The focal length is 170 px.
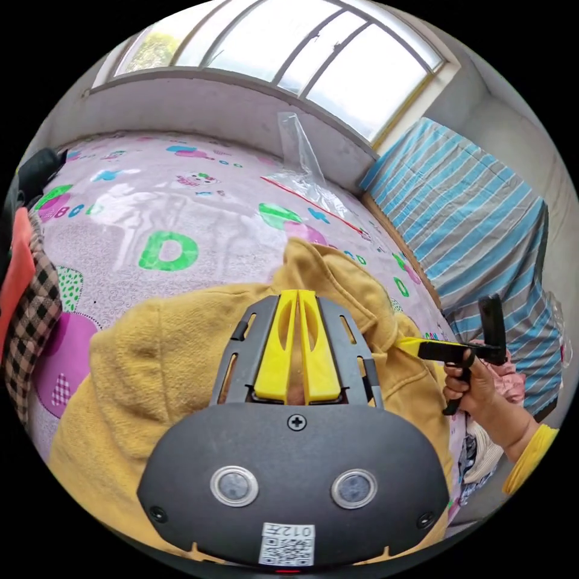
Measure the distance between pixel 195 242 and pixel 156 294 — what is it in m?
0.114

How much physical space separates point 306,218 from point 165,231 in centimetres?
39.8

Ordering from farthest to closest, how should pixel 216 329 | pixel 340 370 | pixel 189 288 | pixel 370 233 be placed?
pixel 370 233 → pixel 189 288 → pixel 216 329 → pixel 340 370

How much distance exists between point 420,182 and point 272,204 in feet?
3.654

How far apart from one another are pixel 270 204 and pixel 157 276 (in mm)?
371

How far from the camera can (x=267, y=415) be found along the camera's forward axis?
0.048m

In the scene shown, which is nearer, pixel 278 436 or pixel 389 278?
pixel 278 436

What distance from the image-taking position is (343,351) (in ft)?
0.253

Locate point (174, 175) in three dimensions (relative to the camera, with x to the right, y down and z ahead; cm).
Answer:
(-31.5, -31.9, 32.5)

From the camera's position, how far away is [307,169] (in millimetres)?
750

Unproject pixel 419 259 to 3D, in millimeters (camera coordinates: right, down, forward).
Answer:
(792, -210, 853)

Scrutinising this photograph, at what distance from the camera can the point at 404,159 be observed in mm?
875

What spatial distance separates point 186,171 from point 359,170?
142.3cm

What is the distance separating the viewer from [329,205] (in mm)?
699

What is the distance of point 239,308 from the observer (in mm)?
170

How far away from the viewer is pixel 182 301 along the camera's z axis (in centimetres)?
12.7

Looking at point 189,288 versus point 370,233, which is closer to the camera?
point 189,288

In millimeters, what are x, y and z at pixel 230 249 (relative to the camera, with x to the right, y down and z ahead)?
(-103, -74, 271)

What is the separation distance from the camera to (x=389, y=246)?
854 millimetres

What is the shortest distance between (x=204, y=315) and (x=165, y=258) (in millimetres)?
143

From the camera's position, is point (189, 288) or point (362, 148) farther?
point (362, 148)

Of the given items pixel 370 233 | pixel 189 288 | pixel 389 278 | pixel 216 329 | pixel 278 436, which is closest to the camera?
pixel 278 436

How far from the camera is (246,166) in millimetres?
578
